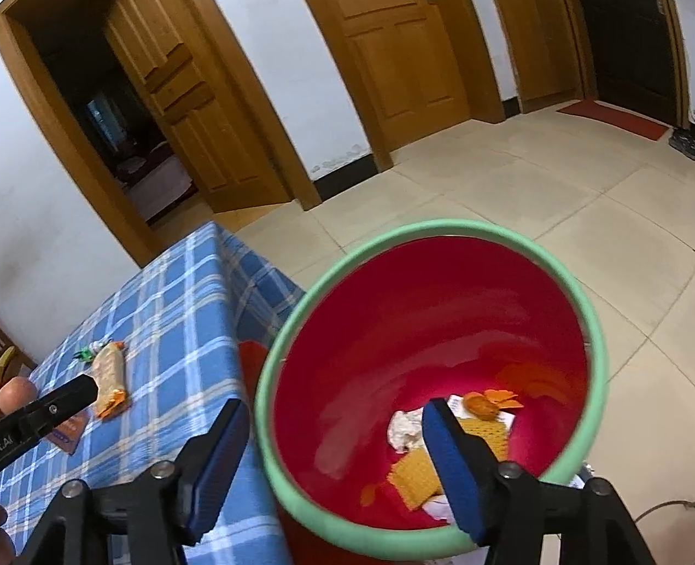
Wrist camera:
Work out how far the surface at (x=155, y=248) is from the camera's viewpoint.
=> Close to 1.58 meters.
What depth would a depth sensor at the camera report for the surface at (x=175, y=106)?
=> Close to 1.68 meters.
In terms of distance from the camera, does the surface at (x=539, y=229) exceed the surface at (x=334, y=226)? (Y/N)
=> N
